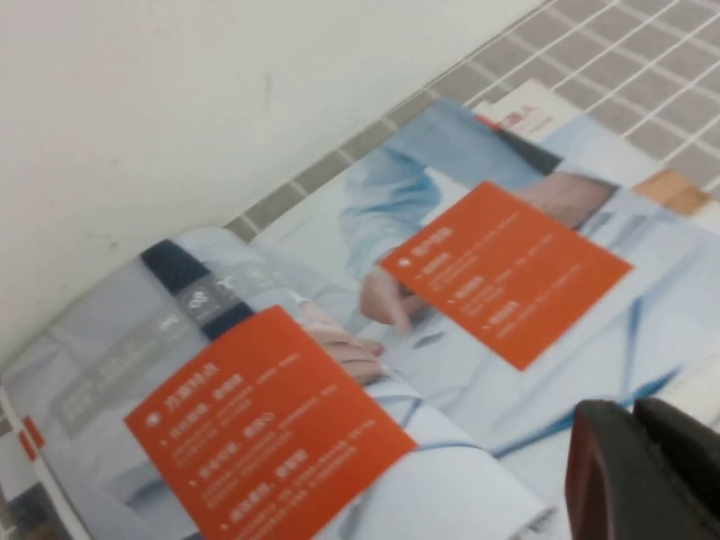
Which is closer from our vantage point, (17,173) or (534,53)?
(17,173)

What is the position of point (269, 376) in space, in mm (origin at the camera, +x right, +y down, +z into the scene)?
(-49, 57, 390)

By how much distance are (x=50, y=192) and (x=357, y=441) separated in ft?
0.766

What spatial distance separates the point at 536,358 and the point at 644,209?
0.486ft

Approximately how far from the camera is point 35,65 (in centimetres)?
35.2

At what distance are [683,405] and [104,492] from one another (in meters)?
0.331

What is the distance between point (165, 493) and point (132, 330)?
10.9cm

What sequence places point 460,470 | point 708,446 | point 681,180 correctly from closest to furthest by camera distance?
point 708,446 < point 460,470 < point 681,180

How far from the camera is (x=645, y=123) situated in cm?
54.3

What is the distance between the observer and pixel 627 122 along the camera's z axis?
54.7 cm

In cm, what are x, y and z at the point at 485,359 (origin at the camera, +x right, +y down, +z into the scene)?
(8.3, 5.2, 43.3)

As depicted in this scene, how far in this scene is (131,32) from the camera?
37.6 centimetres

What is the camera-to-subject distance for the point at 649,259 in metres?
0.460

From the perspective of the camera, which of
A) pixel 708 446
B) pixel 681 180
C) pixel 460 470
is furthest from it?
pixel 681 180

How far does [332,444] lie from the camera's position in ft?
1.190

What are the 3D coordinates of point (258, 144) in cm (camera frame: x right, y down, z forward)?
(-7.1, -9.7, 49.5)

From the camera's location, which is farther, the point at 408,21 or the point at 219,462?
the point at 408,21

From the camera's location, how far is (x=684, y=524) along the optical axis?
7.4 cm

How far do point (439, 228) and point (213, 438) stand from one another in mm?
231

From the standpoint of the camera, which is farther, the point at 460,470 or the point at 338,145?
the point at 338,145

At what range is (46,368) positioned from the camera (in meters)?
0.432

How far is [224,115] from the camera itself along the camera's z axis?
0.456 meters

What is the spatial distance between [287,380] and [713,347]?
258 millimetres
